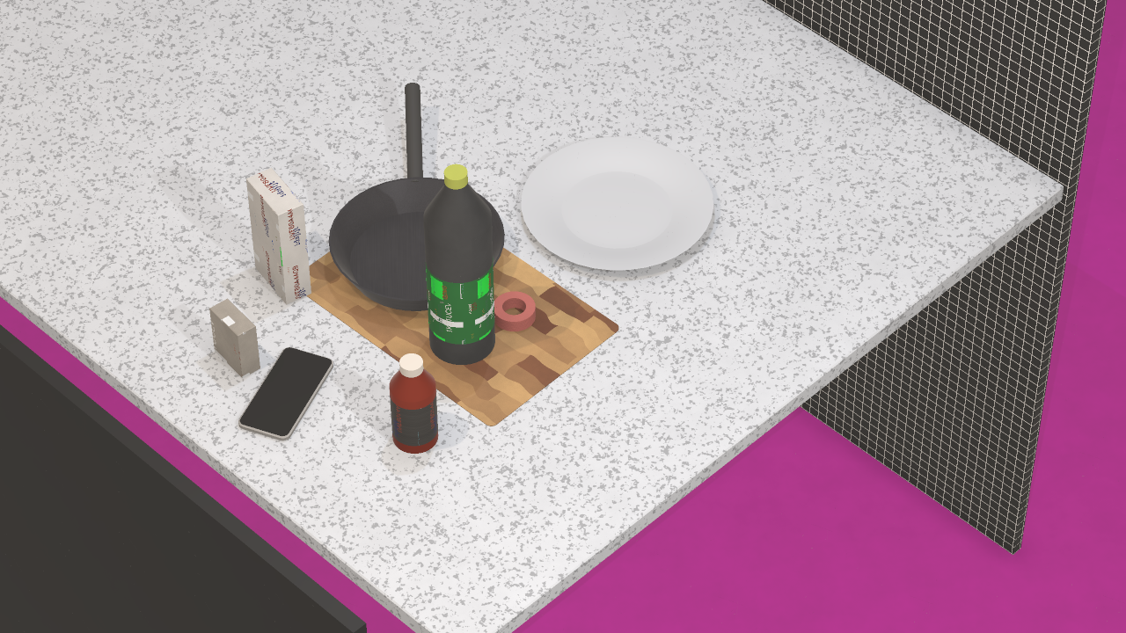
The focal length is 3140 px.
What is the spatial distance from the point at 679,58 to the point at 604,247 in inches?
16.26

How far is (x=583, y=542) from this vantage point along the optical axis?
156.00 inches

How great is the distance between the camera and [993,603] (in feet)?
16.125

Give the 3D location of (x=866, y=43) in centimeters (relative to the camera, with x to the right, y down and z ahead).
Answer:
(44.2, -39.7, 456.5)

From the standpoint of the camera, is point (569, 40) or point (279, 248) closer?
point (279, 248)

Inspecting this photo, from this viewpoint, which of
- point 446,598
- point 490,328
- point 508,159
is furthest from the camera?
point 508,159

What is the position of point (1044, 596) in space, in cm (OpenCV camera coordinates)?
(75.5, 43.9, 492.4)

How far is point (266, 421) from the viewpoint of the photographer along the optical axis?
4.097m

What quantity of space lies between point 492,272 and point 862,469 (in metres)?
1.207

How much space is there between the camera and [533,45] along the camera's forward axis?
4624 mm

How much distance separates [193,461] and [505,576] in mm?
1317

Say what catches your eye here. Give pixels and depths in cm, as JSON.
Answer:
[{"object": "box", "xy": [235, 338], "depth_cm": 411.2}, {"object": "bottle", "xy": [413, 406], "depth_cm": 400.3}]

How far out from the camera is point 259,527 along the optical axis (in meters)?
5.030

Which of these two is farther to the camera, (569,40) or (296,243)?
(569,40)

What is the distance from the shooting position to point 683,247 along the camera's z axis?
4.305 metres

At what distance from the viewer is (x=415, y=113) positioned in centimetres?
442.4

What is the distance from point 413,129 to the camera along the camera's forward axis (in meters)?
4.408

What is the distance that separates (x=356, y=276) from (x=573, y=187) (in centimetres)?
34.4
